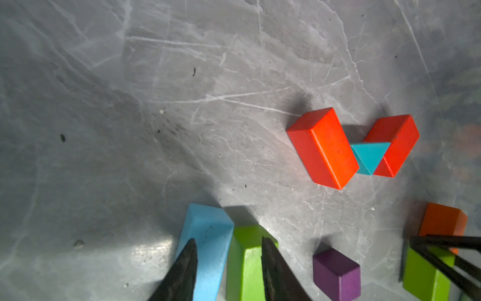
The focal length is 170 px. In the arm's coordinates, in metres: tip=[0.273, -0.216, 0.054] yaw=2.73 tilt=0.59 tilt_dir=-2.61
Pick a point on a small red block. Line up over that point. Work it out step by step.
Small red block: pixel (316, 134)
Spot straight below the gripper: (227, 235)
Gap right in the image ≈ 0.072 m
Gap up in the image ≈ 0.062 m
Image right, in the arm's axes = (cos(yaw), sin(yaw)) = (cos(2.73), sin(2.73)) = (-0.916, 0.400)
Image up, in the arm's axes = (-sin(yaw), cos(yaw)) = (-0.400, -0.916)
Move = gap right × image right + gap up × image up = 0.072 × (-0.916, 0.400) + 0.062 × (-0.400, -0.916) = (-0.091, -0.028) m
Target = tip + move = (0.273, -0.216) + (-0.091, -0.028) = (0.182, -0.244) m
Distance to move = √((-0.091)² + (-0.028)²) = 0.095 m
Lined up before moving (within 0.02 m)? 0.095 ≥ 0.02, so no
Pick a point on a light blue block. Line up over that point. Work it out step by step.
Light blue block: pixel (368, 152)
Spot straight below the gripper: (227, 235)
Gap right in the image ≈ 0.133 m
Gap up in the image ≈ 0.049 m
Image right, in the arm's axes = (cos(yaw), sin(yaw)) = (cos(2.73), sin(2.73)) = (-0.916, 0.400)
Image up, in the arm's axes = (-sin(yaw), cos(yaw)) = (-0.400, -0.916)
Move = gap right × image right + gap up × image up = 0.133 × (-0.916, 0.400) + 0.049 × (-0.400, -0.916) = (-0.141, 0.008) m
Target = tip + move = (0.273, -0.216) + (-0.141, 0.008) = (0.132, -0.208) m
Distance to move = √((-0.141)² + 0.008²) = 0.141 m
Lined up before moving (within 0.02 m)? 0.141 ≥ 0.02, so no
